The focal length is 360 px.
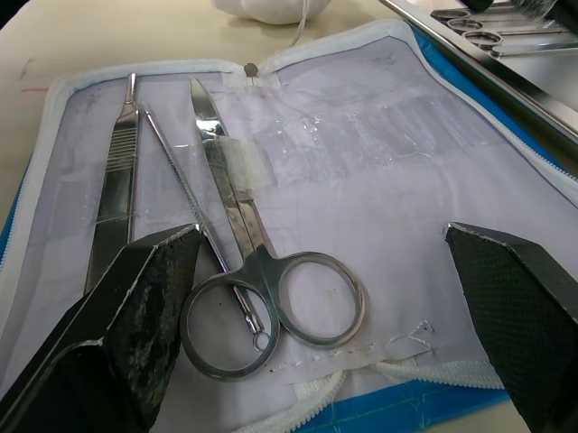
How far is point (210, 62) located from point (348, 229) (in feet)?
0.376

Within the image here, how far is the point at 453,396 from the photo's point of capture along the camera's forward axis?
0.079m

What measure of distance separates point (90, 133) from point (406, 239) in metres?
0.121

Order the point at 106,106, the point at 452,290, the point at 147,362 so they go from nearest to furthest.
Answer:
1. the point at 147,362
2. the point at 452,290
3. the point at 106,106

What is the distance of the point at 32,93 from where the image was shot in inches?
6.34

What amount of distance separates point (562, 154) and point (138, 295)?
0.143 m

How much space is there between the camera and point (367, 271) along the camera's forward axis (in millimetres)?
99

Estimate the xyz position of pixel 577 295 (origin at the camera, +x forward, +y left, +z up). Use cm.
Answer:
(6.0, -5.0, -1.4)

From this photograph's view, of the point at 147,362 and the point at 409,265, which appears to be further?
the point at 409,265

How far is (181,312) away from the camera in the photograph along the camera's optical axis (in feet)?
0.272

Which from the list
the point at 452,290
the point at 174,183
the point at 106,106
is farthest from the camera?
the point at 106,106

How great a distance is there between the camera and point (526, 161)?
12.1 cm

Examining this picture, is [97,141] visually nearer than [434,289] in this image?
No

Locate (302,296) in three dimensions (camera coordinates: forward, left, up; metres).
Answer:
(0.095, -0.004, -0.022)

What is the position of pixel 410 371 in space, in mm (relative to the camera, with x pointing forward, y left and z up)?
(82, -29, -37)

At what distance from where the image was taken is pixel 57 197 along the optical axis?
0.112 meters

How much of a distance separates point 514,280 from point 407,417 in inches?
1.45

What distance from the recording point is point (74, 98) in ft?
0.490

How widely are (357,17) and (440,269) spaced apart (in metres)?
0.192

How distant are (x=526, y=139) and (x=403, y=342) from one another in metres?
0.098

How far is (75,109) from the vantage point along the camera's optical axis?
0.144m

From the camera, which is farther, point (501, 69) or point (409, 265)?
point (501, 69)

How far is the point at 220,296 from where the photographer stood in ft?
0.313
